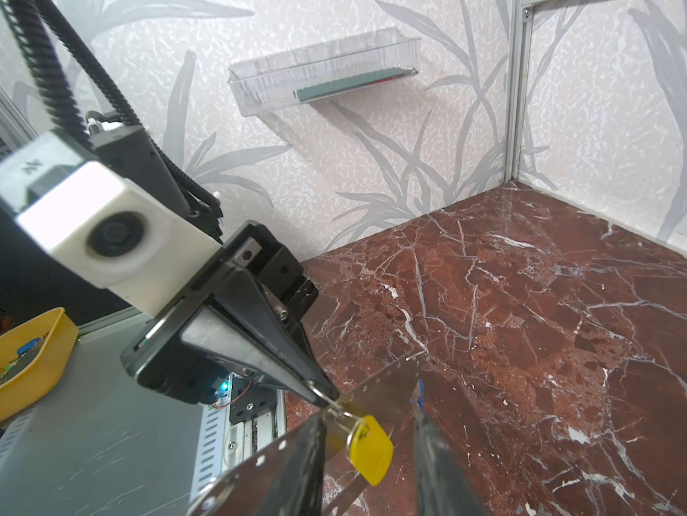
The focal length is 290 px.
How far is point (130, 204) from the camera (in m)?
0.10
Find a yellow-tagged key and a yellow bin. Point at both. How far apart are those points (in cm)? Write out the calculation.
Yellow-tagged key: pixel (372, 446), depth: about 13.5 cm
Yellow bin: pixel (28, 385), depth: about 53.6 cm
Difference in the image plane: about 64.1 cm
Depth difference = 53.6 - 13.5 = 40.1 cm
Straight-line distance = sqrt(difference in the image plane^2 + depth difference^2) = sqrt(64.1^2 + 40.1^2) = 75.6 cm
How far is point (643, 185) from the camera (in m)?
0.56
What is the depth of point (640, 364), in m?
0.38
